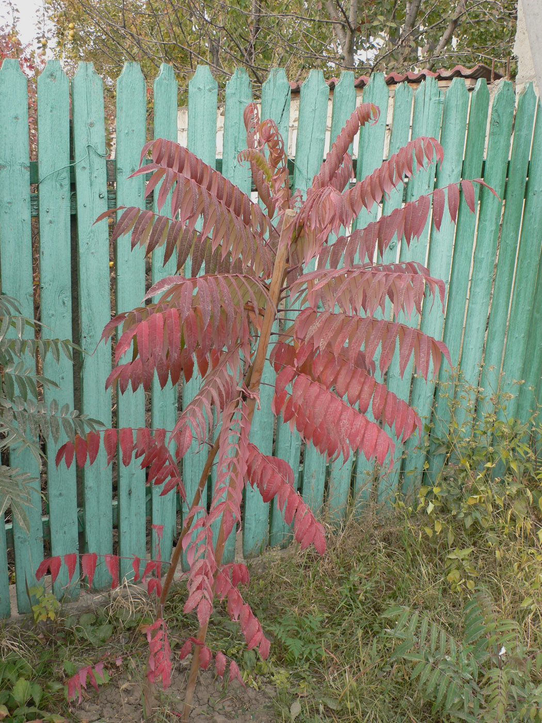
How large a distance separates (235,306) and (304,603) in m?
1.67

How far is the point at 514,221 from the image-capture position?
138 inches

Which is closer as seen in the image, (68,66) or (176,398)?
(176,398)

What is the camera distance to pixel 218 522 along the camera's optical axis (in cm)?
296

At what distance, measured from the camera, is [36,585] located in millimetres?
2658

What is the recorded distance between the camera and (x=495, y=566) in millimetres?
2822

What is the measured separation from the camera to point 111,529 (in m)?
2.85

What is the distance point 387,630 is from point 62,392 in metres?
1.75

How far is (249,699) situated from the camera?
7.45ft

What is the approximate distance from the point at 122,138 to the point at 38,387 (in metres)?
1.36

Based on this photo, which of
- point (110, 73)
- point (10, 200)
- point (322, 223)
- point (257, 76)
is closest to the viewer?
point (322, 223)

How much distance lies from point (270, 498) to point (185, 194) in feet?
3.29

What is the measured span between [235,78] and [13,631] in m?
2.77

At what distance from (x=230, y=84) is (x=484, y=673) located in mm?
2803

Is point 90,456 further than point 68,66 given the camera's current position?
No

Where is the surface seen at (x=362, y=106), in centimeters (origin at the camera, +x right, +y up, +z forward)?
(31, 87, 188)

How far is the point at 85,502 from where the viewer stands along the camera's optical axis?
9.02 ft

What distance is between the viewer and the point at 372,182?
6.04ft

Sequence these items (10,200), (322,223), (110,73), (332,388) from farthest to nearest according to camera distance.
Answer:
(110,73) > (10,200) > (332,388) > (322,223)

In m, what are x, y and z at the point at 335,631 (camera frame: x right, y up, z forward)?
(0.30, -1.23, 2.52)

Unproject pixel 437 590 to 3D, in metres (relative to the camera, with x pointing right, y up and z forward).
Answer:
(0.82, -1.12, 2.70)

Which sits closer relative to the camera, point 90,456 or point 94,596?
point 90,456

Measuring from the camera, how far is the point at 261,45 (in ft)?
29.2
